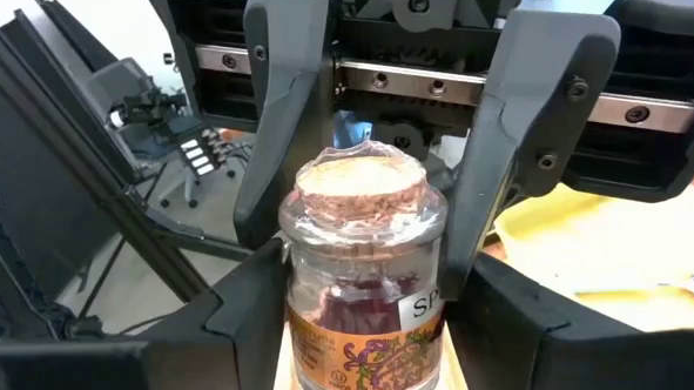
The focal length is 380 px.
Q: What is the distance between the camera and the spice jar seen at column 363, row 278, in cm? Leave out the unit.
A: 7.7
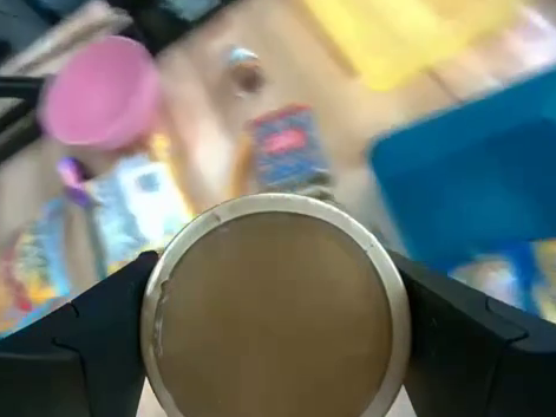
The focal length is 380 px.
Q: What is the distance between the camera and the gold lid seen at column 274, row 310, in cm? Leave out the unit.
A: 8.3
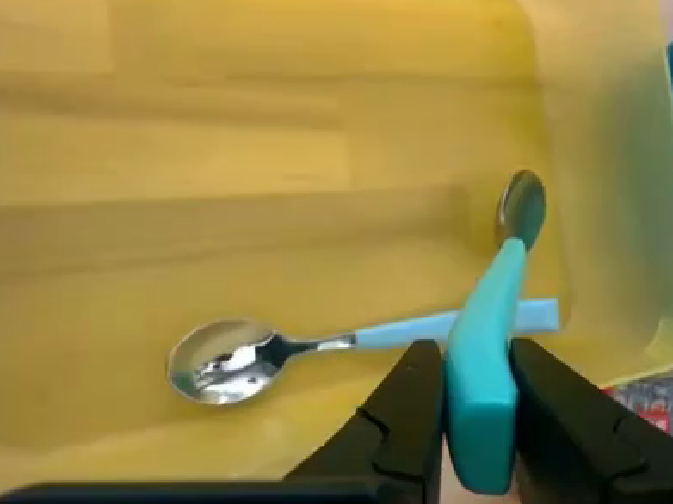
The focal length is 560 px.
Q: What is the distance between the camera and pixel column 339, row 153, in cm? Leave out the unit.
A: 23.1
